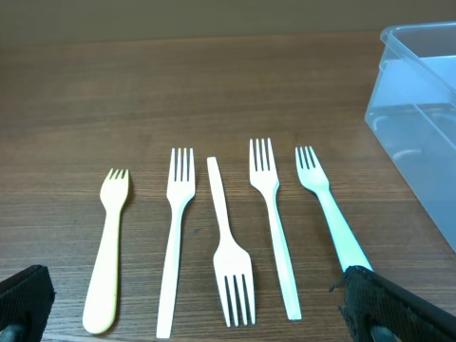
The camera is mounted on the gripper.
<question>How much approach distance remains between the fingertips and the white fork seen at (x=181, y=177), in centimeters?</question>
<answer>20.5 centimeters</answer>
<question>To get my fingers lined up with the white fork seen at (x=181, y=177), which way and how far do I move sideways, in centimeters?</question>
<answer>1.8 centimeters left</answer>
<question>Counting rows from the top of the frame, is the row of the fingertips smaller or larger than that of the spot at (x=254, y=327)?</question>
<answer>smaller</answer>
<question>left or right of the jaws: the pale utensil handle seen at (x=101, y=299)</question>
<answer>left</answer>
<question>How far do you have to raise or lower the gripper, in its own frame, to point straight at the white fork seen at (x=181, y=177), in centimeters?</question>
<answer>6.9 centimeters down</answer>
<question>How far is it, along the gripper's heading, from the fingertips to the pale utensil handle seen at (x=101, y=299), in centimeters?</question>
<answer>8.8 centimeters</answer>
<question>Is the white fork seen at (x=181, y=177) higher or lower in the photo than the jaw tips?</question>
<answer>higher</answer>
